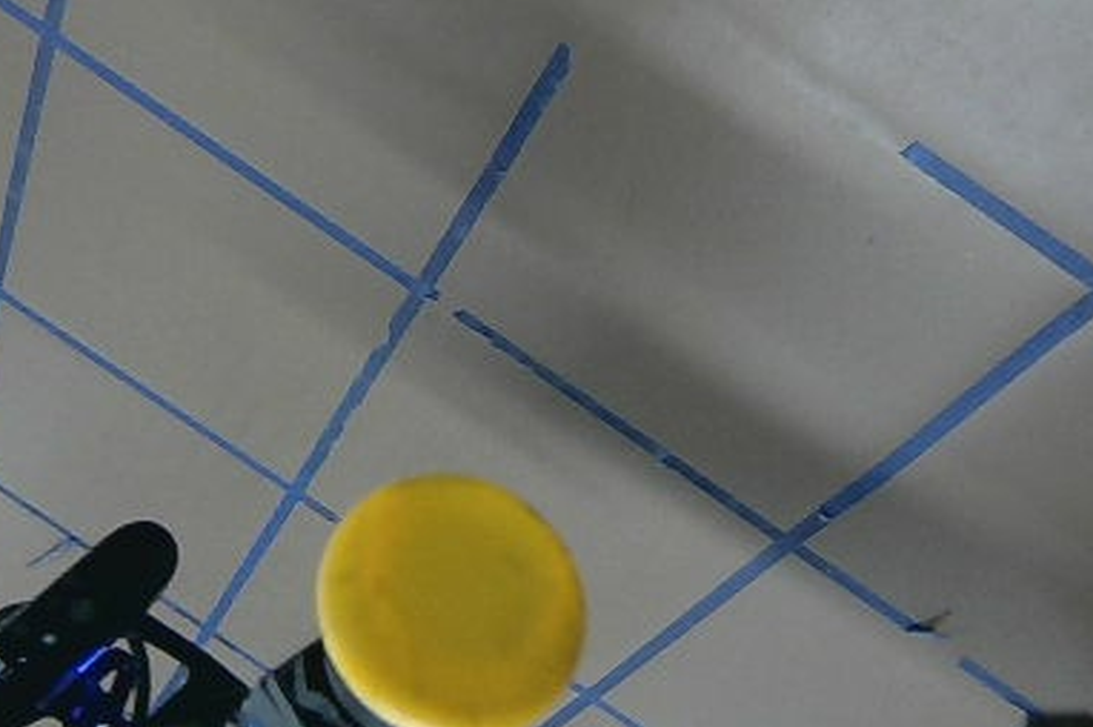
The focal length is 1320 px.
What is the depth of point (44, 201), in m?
0.793
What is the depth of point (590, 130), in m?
0.597
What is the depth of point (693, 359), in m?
0.656
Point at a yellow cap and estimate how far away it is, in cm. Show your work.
Position in the image: (453, 616)
Opposite edges: (319, 609), (585, 609)
Size in the image = 585 - 319 = 266 px
Actual size ≈ 5.5 cm
Depth = focal length · actual size / size in the image = 1320 · 5.5 / 266 = 27.3 cm
